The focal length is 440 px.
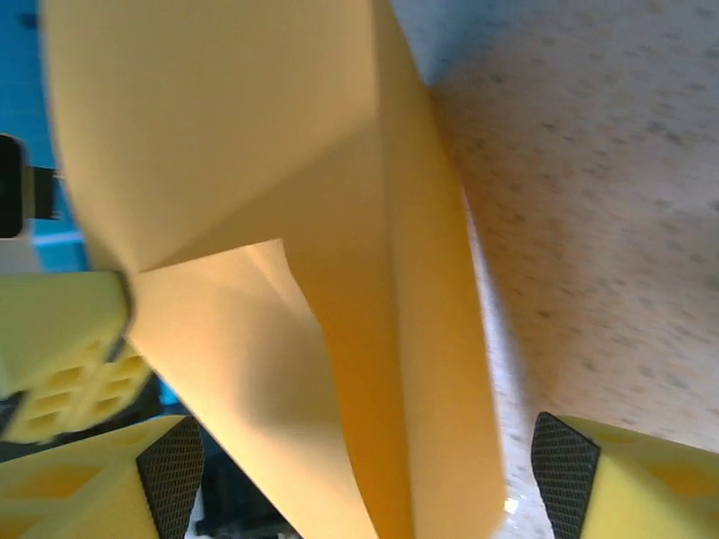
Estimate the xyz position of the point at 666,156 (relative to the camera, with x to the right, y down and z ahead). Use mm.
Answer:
(78, -30, 111)

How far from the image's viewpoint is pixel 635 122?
0.118m

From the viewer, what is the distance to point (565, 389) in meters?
0.159

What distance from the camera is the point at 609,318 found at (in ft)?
0.446

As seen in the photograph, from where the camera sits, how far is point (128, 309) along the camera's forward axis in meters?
0.124

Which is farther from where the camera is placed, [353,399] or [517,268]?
[517,268]

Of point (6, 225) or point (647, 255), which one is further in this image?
point (6, 225)

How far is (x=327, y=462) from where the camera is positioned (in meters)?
0.098

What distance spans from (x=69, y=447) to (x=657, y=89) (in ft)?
0.497

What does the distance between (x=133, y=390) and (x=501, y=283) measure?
14.7cm

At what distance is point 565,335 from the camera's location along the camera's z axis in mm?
154

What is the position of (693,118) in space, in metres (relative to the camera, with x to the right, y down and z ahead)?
(0.079, -0.037, 0.104)

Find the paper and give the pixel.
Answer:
[337, 280]

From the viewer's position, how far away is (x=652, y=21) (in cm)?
11.0

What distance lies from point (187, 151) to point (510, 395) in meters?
0.158

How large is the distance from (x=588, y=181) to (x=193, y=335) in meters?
0.124

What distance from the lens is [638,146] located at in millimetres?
118

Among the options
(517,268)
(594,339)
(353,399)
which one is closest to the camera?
(353,399)
